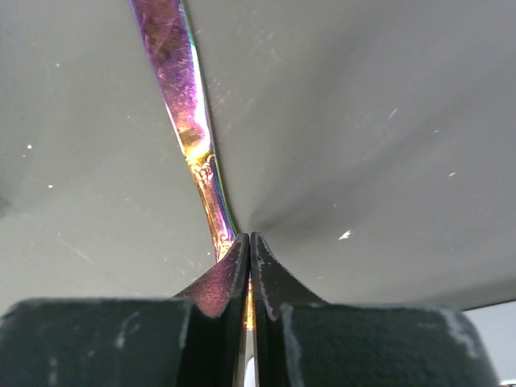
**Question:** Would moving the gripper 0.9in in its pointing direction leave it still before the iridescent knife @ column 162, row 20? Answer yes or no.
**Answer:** Yes

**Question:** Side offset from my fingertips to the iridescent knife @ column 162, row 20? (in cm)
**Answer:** 3.1 left

